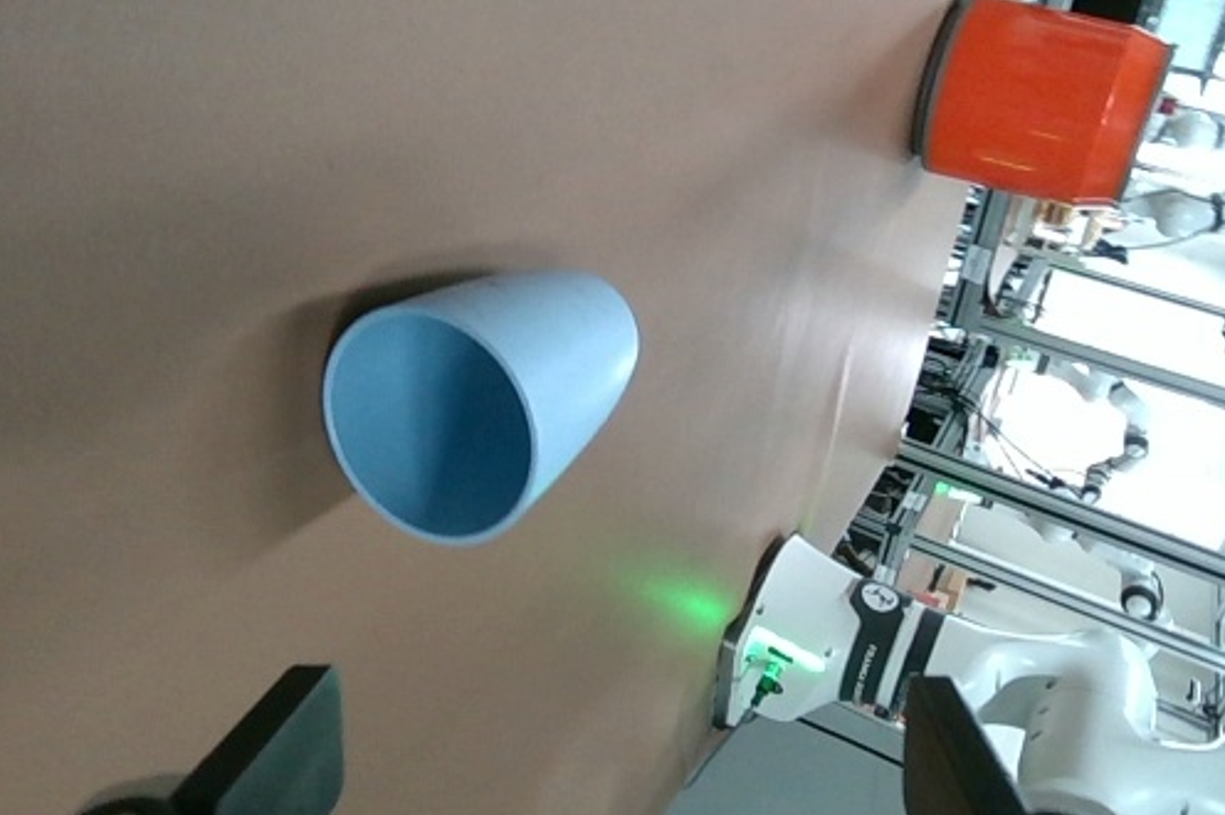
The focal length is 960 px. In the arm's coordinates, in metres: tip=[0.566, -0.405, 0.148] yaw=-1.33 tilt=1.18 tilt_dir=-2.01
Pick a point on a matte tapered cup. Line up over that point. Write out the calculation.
Matte tapered cup: pixel (470, 391)
Where the gripper would land: (48, 444)
Gap right in the image ≈ 0.121 m
Gap up in the image ≈ -0.076 m (measured in the arm's xy plane; from this camera angle, the point appears above the landing spot)
Image right, in the arm's axes = (cos(yaw), sin(yaw)) = (cos(-1.33), sin(-1.33)) = (0.238, -0.971)
Image up, in the arm's axes = (-sin(yaw), cos(yaw)) = (0.971, 0.238)
Move = gap right · image right + gap up · image up = 0.121 · (0.238, -0.971) + (-0.076) · (0.971, 0.238) = (-0.045, -0.136) m
Goal = tip + move = (0.566, -0.405) + (-0.045, -0.136) = (0.521, -0.541) m
Distance to move = √((-0.045)² + (-0.136)²) = 0.143 m
Lined up already (within 0.02 m)? 0.143 ≥ 0.02, so no
